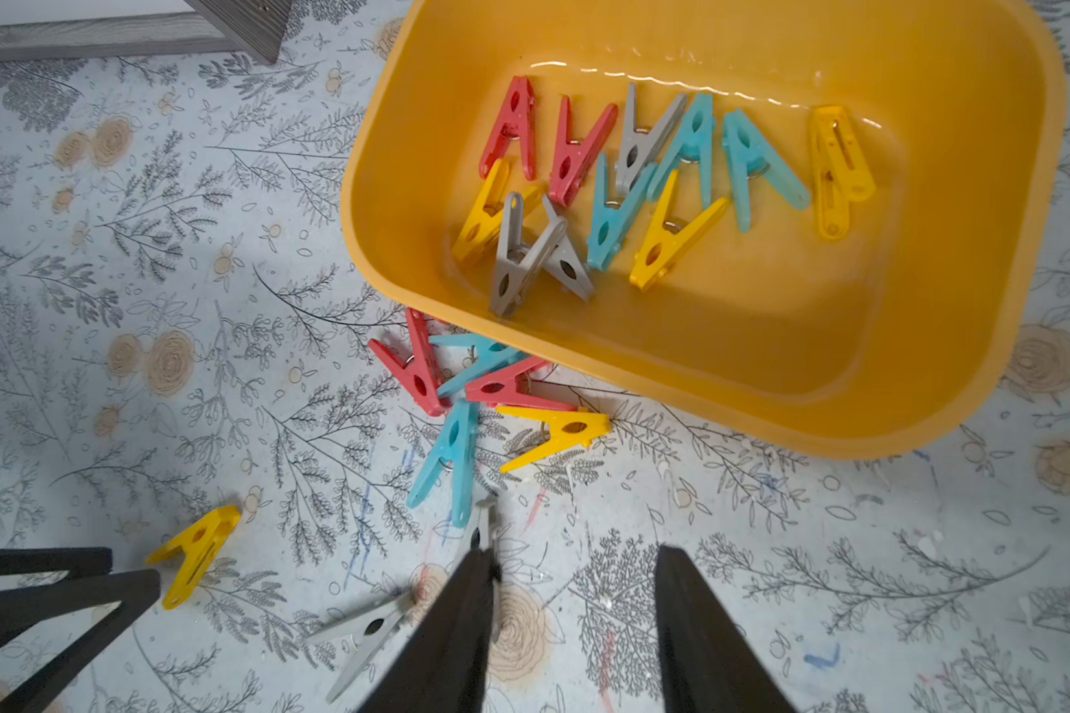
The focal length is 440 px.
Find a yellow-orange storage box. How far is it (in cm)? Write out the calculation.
Pixel: (967, 22)
Endpoints: (399, 35), (1035, 264)
Span in the image = √((1035 - 399)² + (264 - 35)²) = 676 px
Actual span ≈ 25.0 cm
Distance = focal length · actual span / span in the image = 440 · 25.0 / 676 = 16.3 cm
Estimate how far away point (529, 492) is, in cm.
21.5
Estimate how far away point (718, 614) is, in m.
0.074
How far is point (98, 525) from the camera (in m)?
0.269
